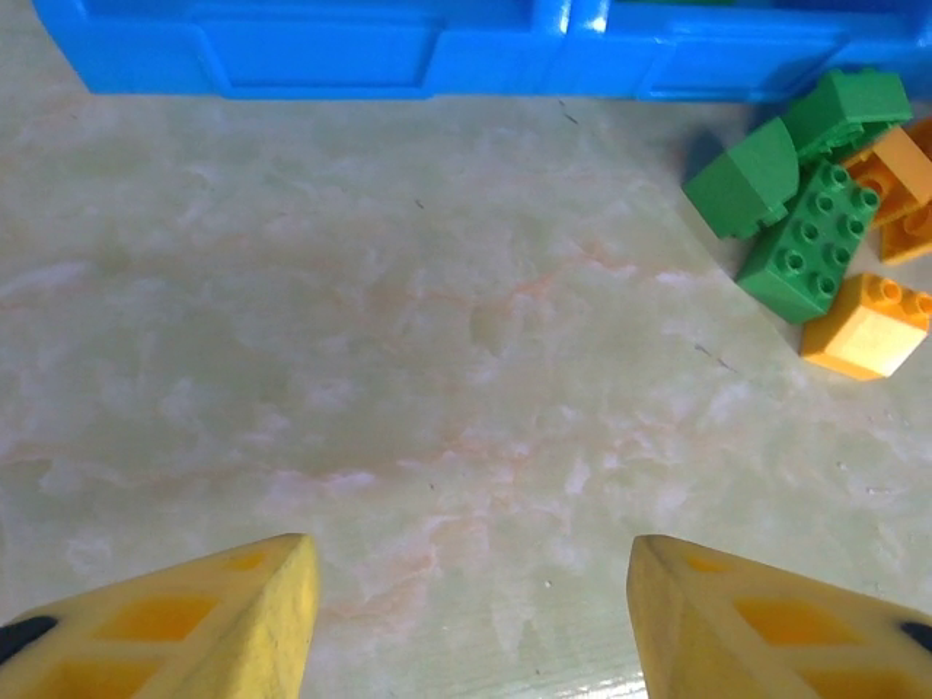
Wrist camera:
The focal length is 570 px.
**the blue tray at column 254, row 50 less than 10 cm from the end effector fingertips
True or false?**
false

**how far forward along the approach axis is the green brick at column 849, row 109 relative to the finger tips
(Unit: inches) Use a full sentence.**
Only counting the approach direction, the green brick at column 849, row 109 is forward of the fingertip plane by 6.5 in.

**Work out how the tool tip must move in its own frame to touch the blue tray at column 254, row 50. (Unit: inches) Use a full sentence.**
In the end effector's own frame, reaching the blue tray at column 254, row 50 takes a move of 2.7 in to the left, 2.7 in up and 5.1 in forward.

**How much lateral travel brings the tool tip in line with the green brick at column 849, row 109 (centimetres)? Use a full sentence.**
Relative to the jaws, the side-to-side position of the green brick at column 849, row 109 is 14.0 cm to the right.

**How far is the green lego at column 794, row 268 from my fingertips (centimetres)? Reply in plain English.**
Straight-line range from the fingertips to the green lego at column 794, row 268: 19.5 cm.

